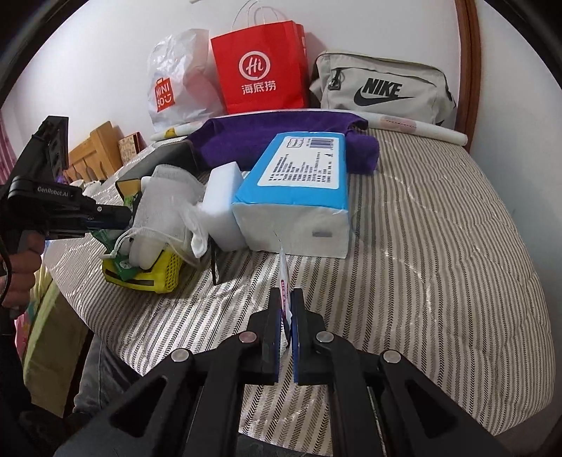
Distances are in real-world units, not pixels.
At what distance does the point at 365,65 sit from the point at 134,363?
64.3 centimetres

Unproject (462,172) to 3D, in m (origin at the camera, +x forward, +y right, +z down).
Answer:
(0.275, 0.314, -0.118)

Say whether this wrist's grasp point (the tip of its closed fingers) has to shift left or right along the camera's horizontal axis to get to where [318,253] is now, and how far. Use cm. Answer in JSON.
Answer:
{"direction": "right", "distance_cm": 2.7}

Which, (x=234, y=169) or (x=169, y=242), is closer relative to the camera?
(x=169, y=242)

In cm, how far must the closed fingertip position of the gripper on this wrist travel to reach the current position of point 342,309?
5.1

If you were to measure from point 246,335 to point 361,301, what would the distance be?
0.349ft

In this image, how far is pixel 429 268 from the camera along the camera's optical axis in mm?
165

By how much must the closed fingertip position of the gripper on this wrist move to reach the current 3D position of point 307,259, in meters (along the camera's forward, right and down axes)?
(0.059, 0.018, -0.019)

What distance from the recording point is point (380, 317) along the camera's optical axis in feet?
0.47

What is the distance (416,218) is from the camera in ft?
0.69

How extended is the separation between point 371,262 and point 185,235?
0.16 meters

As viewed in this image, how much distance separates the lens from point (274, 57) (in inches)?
15.50

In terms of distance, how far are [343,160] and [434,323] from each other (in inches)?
6.43

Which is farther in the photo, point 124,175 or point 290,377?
point 124,175

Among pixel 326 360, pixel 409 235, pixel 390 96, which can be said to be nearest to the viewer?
pixel 326 360

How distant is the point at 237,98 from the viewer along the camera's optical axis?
0.50 m

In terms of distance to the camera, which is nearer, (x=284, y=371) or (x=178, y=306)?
(x=284, y=371)

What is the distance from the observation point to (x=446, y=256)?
17.0cm

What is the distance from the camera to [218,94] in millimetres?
517

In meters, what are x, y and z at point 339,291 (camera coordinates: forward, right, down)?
(0.164, 0.043, 0.041)

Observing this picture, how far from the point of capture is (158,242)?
6.18 inches

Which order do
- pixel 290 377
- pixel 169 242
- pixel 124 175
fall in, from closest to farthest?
pixel 290 377
pixel 169 242
pixel 124 175

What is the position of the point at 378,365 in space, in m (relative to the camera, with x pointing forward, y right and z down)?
(0.066, 0.035, 0.047)

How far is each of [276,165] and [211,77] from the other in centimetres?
54.8

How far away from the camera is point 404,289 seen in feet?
0.51

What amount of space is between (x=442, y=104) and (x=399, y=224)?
1.431 feet

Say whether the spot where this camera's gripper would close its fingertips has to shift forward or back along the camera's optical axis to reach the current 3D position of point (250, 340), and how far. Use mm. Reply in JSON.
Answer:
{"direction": "back", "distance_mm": 52}
